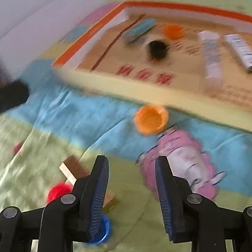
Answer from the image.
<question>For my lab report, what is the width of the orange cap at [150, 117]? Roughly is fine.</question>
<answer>35 mm</answer>
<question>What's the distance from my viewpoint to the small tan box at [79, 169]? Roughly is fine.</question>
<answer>165 mm</answer>
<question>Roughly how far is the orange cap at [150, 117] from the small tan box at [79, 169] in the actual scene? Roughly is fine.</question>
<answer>89 mm</answer>
